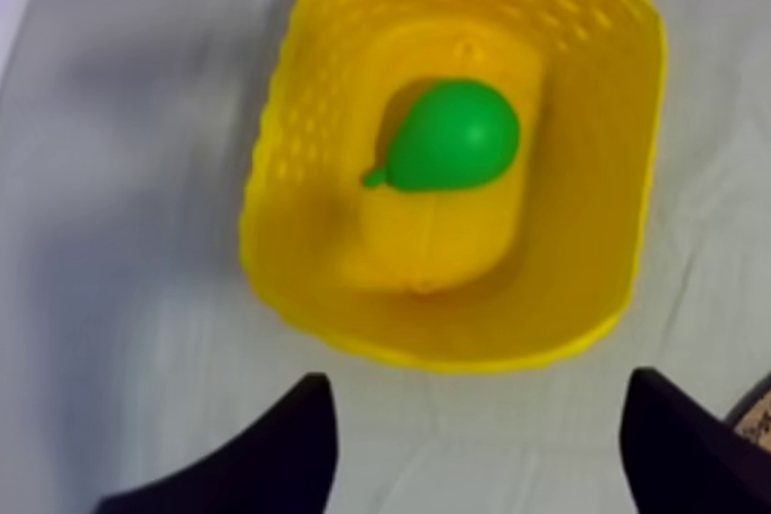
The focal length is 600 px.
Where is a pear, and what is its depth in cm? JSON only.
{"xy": [450, 135], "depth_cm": 31.5}
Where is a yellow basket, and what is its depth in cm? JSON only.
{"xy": [594, 236], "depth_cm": 32.8}
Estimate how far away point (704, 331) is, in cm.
41.1
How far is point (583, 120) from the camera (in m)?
0.345
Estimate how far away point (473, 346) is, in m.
0.290
